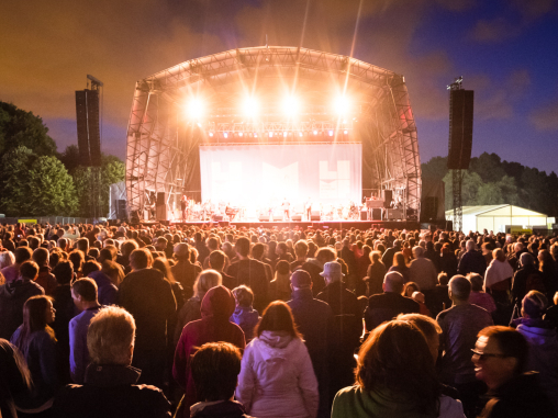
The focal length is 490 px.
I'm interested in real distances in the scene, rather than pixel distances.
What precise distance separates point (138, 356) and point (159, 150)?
76.5 feet

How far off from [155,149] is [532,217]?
25.7 m

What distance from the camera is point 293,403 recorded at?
309cm

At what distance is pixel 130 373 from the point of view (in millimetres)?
2202

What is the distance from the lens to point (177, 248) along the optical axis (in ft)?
21.3

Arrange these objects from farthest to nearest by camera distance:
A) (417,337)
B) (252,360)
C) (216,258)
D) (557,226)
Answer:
(557,226) → (216,258) → (252,360) → (417,337)

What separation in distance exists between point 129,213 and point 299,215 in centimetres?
886

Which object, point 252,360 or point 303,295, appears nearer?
point 252,360

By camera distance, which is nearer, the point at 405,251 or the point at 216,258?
the point at 216,258

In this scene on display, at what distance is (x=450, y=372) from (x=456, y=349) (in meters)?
0.19

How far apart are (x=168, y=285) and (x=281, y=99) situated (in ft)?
73.7

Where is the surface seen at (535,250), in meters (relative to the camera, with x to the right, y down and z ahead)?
(5.64, 0.91, 11.04)

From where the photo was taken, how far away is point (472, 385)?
407 cm

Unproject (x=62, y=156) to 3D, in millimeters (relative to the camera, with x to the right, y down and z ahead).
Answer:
(-27476, -6676, 61341)

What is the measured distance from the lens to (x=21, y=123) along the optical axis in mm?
52190

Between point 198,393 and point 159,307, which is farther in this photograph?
point 159,307

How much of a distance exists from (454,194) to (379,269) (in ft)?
58.8

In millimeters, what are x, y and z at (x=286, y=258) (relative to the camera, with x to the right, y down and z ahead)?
(105, 744, 7496)

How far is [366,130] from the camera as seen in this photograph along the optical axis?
3066 centimetres

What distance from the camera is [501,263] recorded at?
304 inches

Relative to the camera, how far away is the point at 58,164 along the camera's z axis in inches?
1750

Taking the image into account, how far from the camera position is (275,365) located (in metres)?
3.03

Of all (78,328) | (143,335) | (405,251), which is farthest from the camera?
(405,251)
